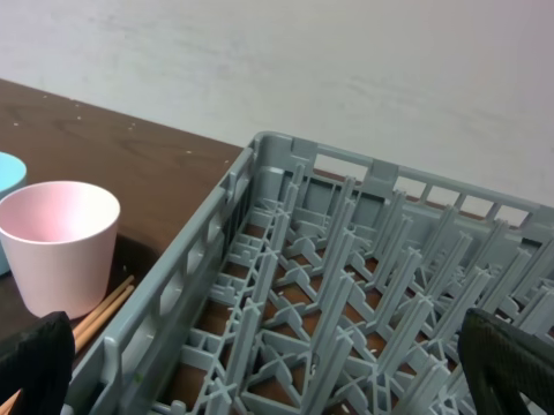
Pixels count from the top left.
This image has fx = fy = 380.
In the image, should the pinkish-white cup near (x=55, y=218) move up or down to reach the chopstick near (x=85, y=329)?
down

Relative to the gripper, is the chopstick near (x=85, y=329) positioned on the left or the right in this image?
left

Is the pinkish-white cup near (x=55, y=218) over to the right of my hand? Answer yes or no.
no

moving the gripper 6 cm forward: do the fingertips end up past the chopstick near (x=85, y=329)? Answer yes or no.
no

